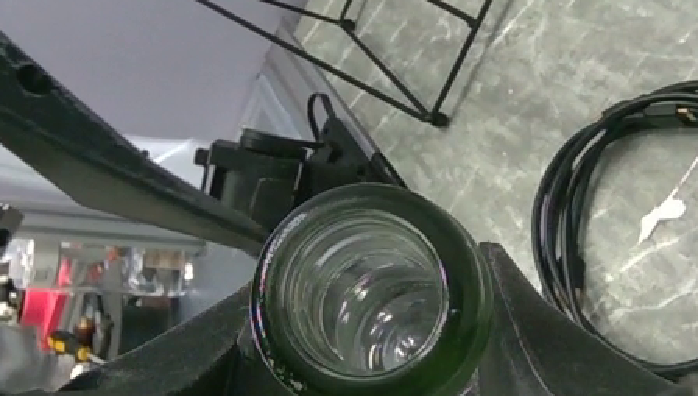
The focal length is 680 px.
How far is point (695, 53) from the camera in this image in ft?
1.133

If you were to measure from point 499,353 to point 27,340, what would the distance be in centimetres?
97.6

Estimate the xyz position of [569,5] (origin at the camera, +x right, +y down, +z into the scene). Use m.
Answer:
(0.145, -0.127, 0.427)

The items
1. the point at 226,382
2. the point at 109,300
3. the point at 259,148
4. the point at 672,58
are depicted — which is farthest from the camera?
the point at 109,300

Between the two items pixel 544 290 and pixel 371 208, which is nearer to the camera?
pixel 371 208

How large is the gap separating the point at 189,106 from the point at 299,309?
73.6 centimetres

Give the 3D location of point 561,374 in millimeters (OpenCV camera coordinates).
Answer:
(24, 20, 75)

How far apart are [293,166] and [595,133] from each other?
0.762ft

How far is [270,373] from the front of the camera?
3.84 inches

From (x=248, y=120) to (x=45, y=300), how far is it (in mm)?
392

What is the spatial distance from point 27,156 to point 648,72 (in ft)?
1.041

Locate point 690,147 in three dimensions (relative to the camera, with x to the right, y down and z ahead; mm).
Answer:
(183, -27, 342)

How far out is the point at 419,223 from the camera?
0.115 m

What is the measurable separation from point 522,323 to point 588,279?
0.319 metres

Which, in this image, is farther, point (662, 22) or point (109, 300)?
point (109, 300)

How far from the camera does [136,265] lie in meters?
0.928

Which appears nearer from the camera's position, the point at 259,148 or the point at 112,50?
the point at 259,148

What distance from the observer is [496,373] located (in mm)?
92

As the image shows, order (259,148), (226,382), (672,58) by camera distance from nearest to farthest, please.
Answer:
1. (226,382)
2. (672,58)
3. (259,148)

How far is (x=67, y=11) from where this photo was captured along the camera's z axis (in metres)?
0.704

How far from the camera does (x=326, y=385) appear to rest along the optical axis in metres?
0.106

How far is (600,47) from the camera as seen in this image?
1.314 ft

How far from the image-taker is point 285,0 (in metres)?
0.779
